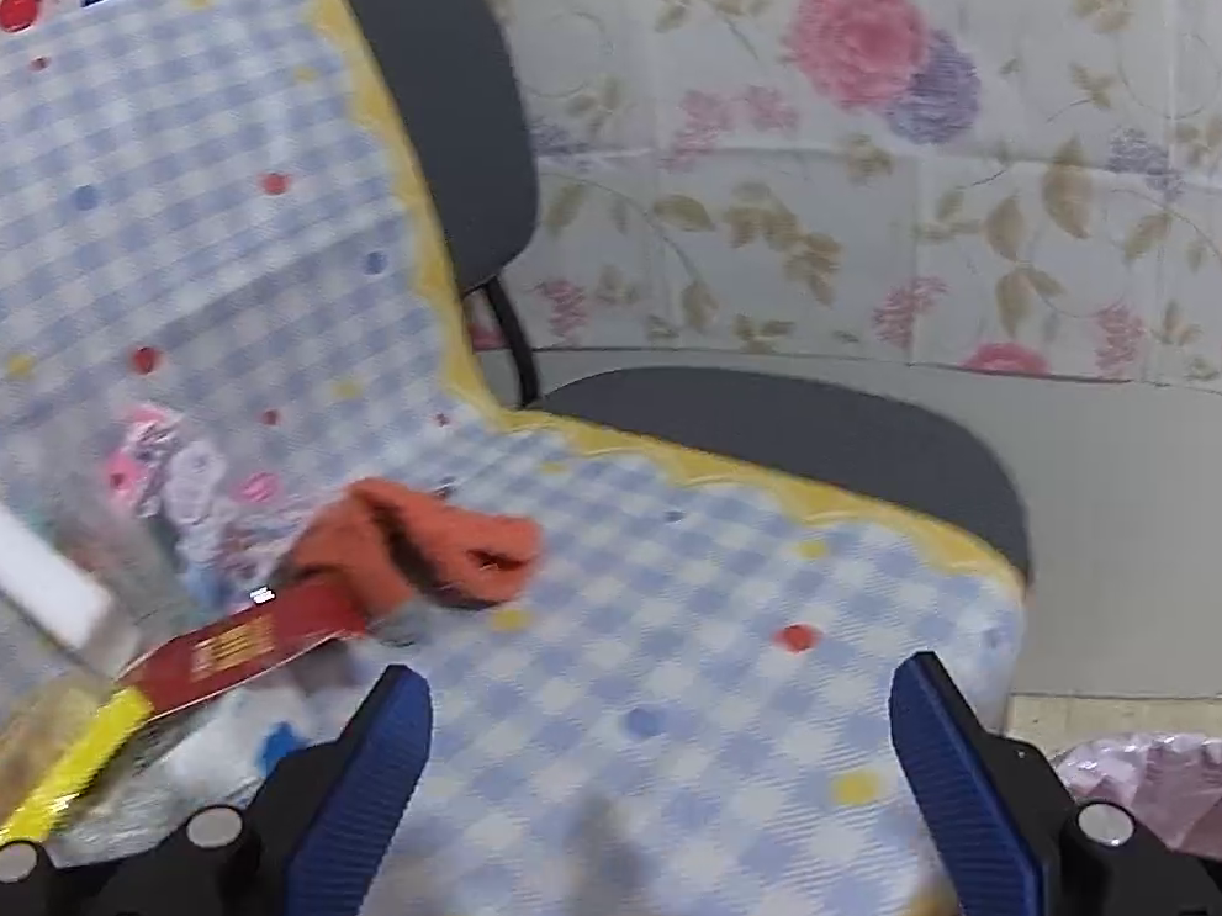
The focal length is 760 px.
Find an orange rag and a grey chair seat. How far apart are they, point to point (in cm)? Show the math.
Orange rag: pixel (390, 539), depth ≈ 32.6 cm
Grey chair seat: pixel (869, 445), depth ≈ 41.0 cm
Difference in the image plane ≈ 24.2 cm
Depth difference = 41.0 - 32.6 = 8.4 cm
Total distance = √(difference in the image plane² + depth difference²) = √(24.2² + 8.4²) = 25.6 cm
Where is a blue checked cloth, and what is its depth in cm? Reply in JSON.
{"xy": [657, 862], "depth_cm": 21.8}
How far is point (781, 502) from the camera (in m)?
0.378
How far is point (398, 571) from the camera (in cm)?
31.6
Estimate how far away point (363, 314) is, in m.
0.448
